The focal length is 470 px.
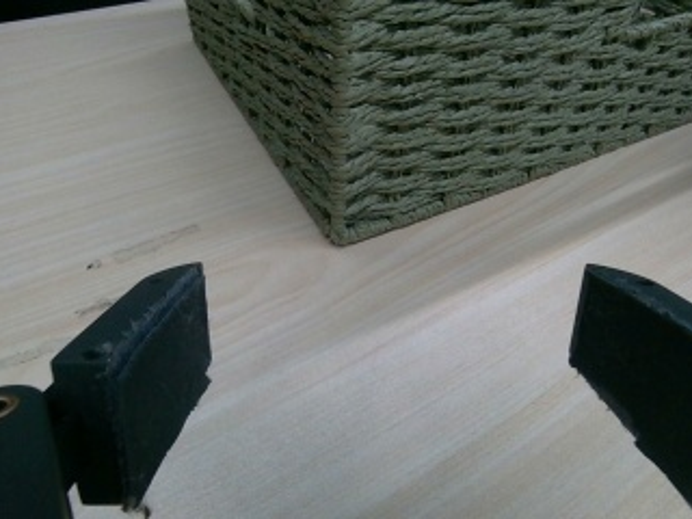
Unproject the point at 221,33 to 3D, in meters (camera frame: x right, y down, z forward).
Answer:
(-0.077, -0.140, 0.289)

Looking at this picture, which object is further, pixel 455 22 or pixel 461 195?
pixel 461 195

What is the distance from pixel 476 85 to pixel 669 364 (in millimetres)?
159

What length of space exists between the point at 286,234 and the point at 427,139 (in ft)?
0.264

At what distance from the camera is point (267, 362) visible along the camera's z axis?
0.185 meters

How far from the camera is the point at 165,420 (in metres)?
0.082

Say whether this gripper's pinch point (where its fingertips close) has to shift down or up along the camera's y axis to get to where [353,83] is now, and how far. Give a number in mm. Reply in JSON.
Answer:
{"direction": "up", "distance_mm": 74}

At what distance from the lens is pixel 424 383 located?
0.589 feet

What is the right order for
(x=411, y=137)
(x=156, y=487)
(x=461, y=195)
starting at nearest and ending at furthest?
(x=156, y=487) → (x=411, y=137) → (x=461, y=195)

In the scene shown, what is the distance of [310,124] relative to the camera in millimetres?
207

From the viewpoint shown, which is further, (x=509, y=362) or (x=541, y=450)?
(x=509, y=362)

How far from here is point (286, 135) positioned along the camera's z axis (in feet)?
0.777

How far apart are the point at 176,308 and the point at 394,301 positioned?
0.430 ft

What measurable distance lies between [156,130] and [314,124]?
135 millimetres

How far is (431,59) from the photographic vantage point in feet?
0.607

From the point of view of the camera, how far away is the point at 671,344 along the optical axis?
0.073 metres

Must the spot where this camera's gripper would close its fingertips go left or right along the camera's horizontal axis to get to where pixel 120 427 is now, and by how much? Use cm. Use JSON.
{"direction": "left", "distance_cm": 4.4}

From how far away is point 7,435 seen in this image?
59mm

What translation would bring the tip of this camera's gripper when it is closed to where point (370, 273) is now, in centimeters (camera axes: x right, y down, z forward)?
(0.1, -0.1, 10.2)

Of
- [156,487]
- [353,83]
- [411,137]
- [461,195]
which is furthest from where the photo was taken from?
[461,195]

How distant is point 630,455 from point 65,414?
6.88 inches

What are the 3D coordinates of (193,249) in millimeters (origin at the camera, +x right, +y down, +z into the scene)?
(-73, -5, 224)

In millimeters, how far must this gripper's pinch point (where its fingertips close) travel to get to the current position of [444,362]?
84

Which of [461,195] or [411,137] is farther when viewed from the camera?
[461,195]

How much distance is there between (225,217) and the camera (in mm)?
239

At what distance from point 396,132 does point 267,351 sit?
0.346 ft

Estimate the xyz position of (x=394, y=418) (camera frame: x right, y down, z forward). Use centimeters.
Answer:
(1.8, 5.8, 17.0)
